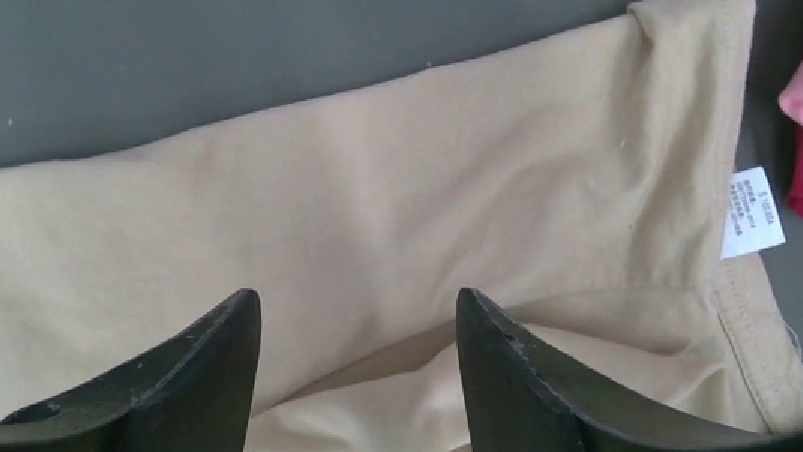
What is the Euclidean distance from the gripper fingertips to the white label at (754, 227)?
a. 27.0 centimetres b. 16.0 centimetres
b. 16.0 centimetres
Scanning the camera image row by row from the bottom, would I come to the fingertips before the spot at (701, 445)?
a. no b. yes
a. no
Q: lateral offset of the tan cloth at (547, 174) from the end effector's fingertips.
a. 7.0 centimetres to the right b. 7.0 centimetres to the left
a. 7.0 centimetres to the right
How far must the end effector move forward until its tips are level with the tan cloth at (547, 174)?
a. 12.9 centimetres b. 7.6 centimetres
b. 7.6 centimetres
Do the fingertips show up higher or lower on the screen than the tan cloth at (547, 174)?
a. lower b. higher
a. lower
